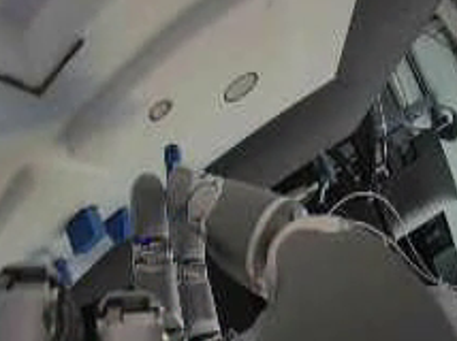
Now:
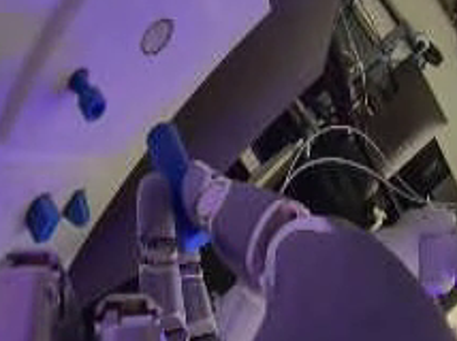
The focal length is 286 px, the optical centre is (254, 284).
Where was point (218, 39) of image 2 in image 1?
[285, 96]
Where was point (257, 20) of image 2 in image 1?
[319, 84]
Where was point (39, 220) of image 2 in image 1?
[84, 229]
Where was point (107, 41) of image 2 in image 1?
[199, 81]
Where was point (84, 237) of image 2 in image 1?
[111, 248]
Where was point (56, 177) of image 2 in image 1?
[107, 193]
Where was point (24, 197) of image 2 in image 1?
[72, 205]
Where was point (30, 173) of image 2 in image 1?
[84, 184]
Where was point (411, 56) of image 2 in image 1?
[433, 127]
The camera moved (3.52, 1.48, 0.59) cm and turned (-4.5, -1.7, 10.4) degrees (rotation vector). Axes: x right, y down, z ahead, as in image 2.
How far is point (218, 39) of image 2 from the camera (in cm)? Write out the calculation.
In image 1: (285, 96)
Lens distortion: too large to triangulate
Depth: about 19.3 cm
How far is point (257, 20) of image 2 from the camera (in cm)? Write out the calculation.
In image 1: (319, 84)
Lens distortion: too large to triangulate
Depth: about 20.9 cm
